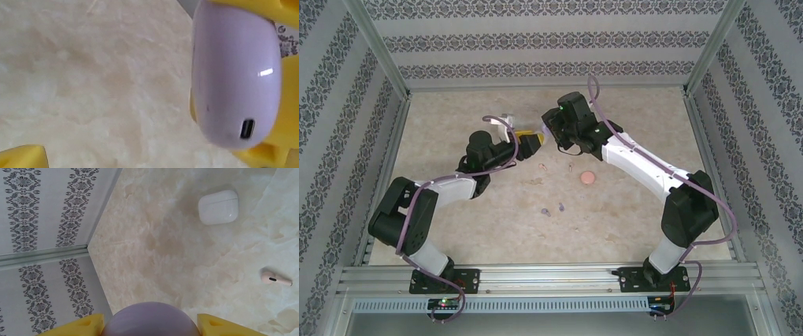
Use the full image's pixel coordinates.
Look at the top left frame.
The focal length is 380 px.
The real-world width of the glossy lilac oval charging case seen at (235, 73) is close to 1.0 inches.
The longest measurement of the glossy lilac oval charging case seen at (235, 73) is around 1.6 inches.
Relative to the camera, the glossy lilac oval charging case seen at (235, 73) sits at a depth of 3.9 inches.
